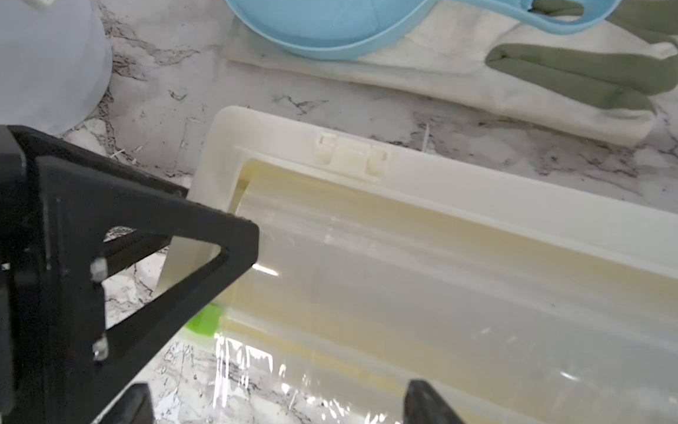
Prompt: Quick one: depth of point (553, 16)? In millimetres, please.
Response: About 213 millimetres.

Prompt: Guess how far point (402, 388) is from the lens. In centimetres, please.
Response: Estimated at 14.9 centimetres.

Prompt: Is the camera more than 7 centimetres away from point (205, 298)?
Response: Yes

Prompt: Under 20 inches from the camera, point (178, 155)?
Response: Yes

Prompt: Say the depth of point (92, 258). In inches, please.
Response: It's roughly 3.4 inches from the lens.

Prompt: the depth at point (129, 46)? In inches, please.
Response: Roughly 10.1 inches.

